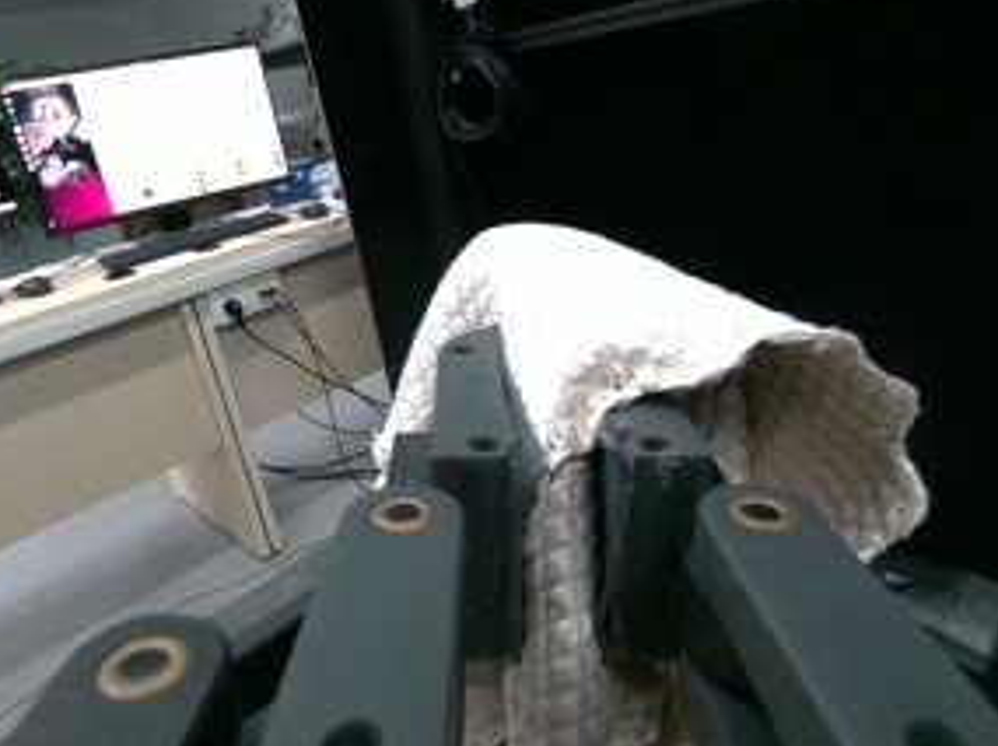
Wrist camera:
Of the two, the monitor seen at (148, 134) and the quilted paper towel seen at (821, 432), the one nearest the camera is the quilted paper towel.
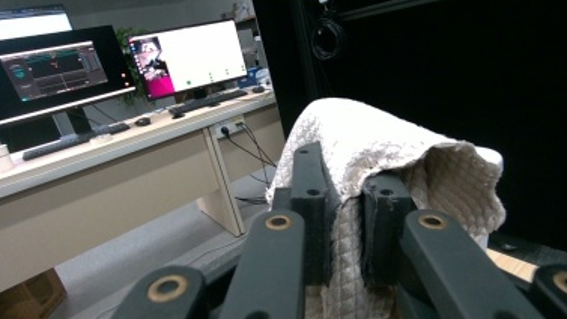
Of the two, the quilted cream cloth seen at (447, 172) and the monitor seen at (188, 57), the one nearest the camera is the quilted cream cloth.
